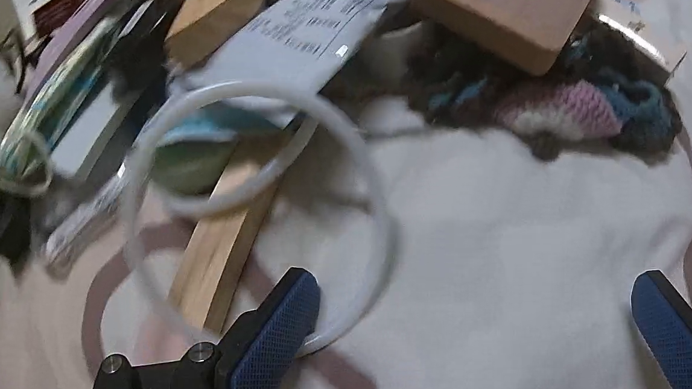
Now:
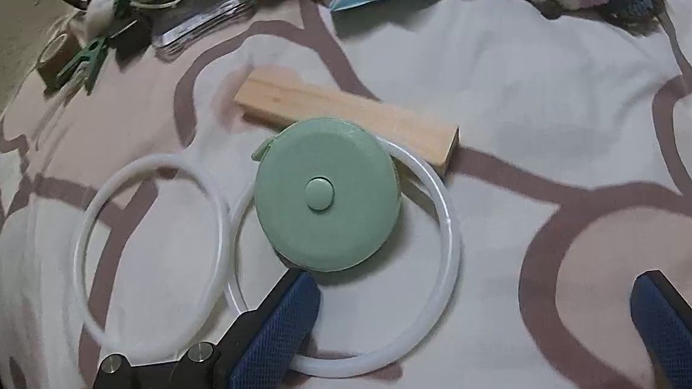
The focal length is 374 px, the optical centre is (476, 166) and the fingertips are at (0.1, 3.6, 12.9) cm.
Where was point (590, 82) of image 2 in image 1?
[611, 266]
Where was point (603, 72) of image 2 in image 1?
[625, 245]
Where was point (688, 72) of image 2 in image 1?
out of view
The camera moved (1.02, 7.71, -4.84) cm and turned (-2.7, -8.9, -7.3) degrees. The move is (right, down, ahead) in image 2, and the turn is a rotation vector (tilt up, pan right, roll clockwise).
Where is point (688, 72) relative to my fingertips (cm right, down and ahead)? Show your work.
In image 1: out of view, so can't triangulate
Estimated depth: about 17.9 cm
Right of the camera: about 11.8 cm
Down from the camera: about -5.2 cm
Offset = (right, down, depth) - fingertips = (11.8, -5.2, 17.9) - (0.1, 3.6, 12.9) = (11.7, -8.8, 5.0) cm
Would the fingertips close on that exact spot? no
